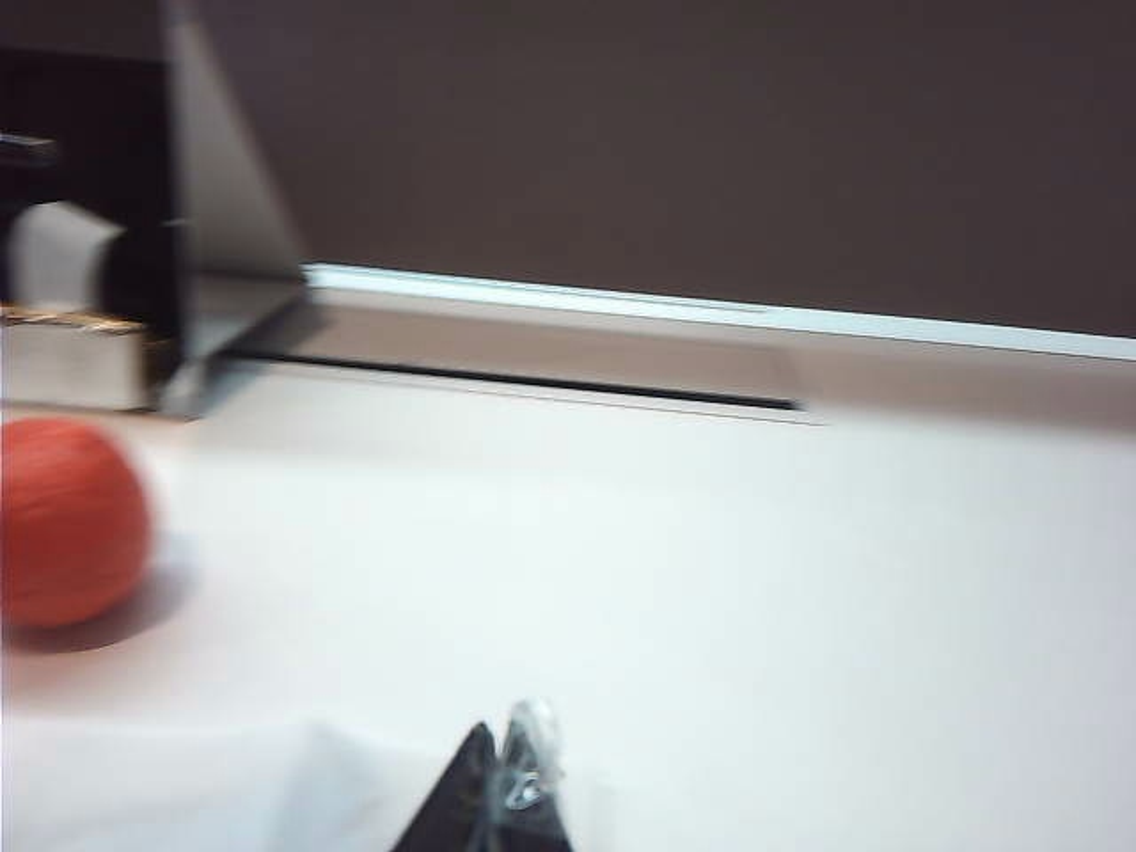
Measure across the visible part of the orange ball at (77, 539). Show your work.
Actual size ≈ 7.2 cm
Endpoints: (77, 419), (77, 623)
Size in the image = 623 - 419 = 204 px
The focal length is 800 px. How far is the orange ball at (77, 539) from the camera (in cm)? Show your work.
Distance from the camera = focal length * actual size / size in the image = 800 * 7.2 / 204 = 28.2 cm
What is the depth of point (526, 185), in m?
0.577
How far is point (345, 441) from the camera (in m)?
0.431
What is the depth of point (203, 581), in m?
0.327
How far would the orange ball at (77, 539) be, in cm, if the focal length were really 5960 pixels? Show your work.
Distance from the camera = focal length * actual size / size in the image = 5960 * 7.2 / 204 = 210.4 cm
